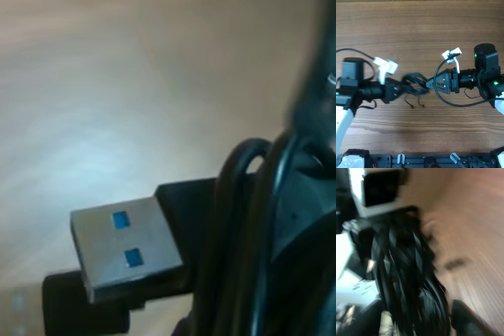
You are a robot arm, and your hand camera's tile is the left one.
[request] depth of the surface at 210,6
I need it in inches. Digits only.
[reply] 20.9
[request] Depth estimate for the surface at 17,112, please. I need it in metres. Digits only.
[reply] 0.330
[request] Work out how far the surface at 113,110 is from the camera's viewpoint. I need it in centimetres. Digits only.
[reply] 38.5
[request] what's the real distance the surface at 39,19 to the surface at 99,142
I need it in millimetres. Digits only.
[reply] 102
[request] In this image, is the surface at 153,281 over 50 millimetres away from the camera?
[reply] yes
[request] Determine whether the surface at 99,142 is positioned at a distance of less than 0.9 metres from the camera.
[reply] yes
